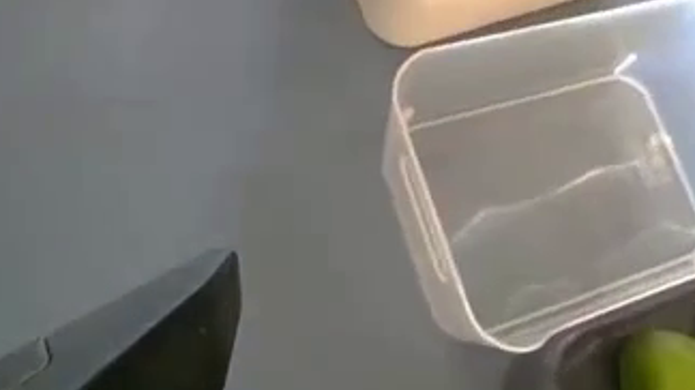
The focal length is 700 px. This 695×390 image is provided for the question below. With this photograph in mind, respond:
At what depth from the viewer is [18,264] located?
0.349 m

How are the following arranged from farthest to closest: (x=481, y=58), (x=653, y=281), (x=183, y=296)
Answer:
1. (x=653, y=281)
2. (x=481, y=58)
3. (x=183, y=296)

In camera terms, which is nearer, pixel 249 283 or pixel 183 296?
pixel 183 296

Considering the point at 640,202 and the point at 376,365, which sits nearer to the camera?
the point at 376,365

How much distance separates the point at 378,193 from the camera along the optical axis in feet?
1.252

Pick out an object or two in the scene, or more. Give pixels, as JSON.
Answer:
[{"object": "clear plastic basket", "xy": [590, 196]}]

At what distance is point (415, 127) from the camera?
393 millimetres

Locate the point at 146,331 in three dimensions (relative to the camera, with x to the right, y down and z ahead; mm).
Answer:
(-22, 15, 81)

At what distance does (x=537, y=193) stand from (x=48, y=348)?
34.5cm

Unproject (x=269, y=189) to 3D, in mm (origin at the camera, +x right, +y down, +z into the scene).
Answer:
(-40, -3, 375)

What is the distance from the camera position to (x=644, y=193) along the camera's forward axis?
0.399 meters

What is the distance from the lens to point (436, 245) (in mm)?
313

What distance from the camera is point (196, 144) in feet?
1.237

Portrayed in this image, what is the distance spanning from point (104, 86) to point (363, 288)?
0.172 meters

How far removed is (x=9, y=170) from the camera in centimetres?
36.1

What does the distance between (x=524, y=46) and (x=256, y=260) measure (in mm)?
173

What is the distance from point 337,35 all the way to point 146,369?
13.58 inches

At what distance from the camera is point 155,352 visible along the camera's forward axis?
82mm
